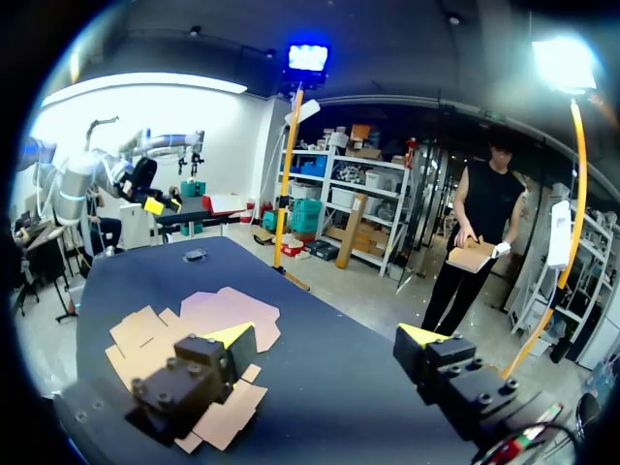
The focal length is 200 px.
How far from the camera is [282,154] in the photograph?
11.205 feet

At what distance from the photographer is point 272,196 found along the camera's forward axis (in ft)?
12.197

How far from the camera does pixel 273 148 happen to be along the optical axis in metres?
3.323

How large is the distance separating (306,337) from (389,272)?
2.265m

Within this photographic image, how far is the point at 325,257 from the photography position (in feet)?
8.755

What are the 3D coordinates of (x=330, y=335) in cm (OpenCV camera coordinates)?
(1.5, 20.2, 44.2)

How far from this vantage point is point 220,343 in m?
0.072

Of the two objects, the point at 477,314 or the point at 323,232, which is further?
the point at 323,232

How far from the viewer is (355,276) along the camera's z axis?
7.858 feet

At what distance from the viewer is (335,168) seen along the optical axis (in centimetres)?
281.4

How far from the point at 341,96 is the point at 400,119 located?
107.9 cm

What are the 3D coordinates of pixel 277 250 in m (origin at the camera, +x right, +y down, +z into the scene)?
(-0.306, 0.011, 1.308)

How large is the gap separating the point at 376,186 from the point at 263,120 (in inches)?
96.23

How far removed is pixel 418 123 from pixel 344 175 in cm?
161.5

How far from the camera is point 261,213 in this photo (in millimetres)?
3619

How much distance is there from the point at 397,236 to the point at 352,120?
87.21 inches

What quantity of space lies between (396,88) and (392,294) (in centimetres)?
276.9

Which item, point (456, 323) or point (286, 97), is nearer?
point (456, 323)

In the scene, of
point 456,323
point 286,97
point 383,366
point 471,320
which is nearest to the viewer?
point 383,366

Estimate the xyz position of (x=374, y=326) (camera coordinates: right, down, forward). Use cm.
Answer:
(41.9, 65.2, 157.2)

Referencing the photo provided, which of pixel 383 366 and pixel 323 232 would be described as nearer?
pixel 383 366

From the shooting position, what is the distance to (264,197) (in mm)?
3595

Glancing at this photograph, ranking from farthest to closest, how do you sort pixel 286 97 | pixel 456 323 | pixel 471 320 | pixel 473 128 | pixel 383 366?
pixel 286 97 → pixel 473 128 → pixel 471 320 → pixel 456 323 → pixel 383 366
